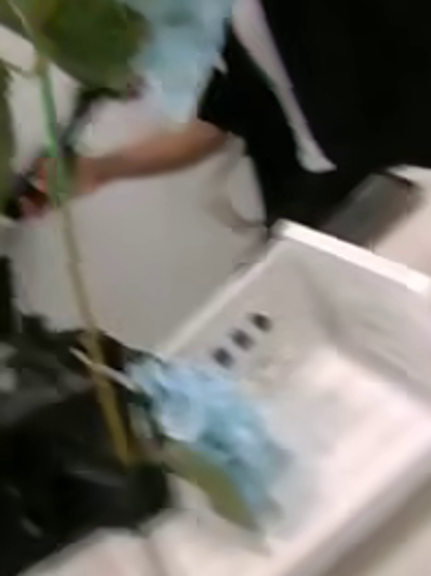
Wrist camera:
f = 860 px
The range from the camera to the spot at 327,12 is 1.28m.
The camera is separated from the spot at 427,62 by 1.32m.
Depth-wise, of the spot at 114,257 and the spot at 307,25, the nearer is the spot at 307,25.
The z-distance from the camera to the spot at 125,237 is 2.38m.
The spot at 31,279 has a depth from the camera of 2.27m.
